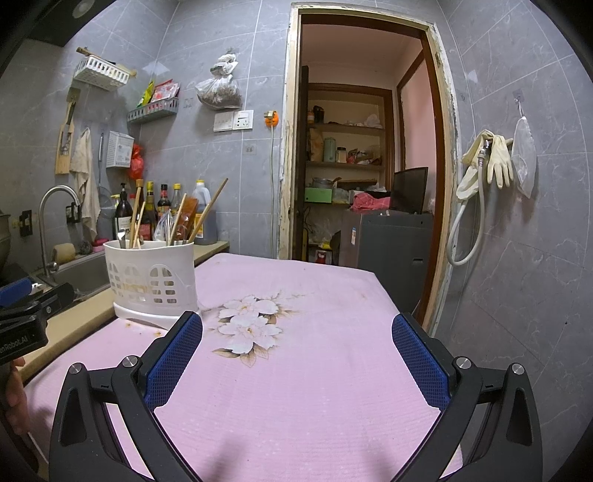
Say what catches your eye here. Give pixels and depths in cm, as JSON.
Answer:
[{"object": "grey appliance", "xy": [386, 241], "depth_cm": 120.1}, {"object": "caddy", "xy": [152, 284], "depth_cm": 28.2}, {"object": "doorway", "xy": [363, 167], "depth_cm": 198.8}]

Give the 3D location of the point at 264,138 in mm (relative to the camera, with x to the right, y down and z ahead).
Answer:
(-116, -425, 818)

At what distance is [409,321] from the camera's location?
0.092m

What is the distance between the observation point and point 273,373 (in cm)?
23.6

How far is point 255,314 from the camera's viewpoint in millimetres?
364

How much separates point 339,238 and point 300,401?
5.309 ft

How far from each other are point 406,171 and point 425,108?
50.9 centimetres

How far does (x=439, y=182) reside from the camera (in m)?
0.869

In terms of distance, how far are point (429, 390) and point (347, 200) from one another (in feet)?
6.758

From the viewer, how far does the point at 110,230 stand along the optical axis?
2.477ft

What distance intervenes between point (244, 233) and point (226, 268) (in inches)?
13.83

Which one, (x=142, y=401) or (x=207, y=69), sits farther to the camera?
(x=207, y=69)

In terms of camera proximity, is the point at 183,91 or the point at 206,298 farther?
the point at 183,91

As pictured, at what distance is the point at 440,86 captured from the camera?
2.277 ft

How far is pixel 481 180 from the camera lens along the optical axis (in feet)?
1.961

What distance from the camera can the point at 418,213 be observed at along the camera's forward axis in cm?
120.3

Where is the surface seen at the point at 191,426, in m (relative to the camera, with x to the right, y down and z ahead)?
(-0.095, 0.166, 0.146)

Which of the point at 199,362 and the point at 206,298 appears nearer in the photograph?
the point at 199,362
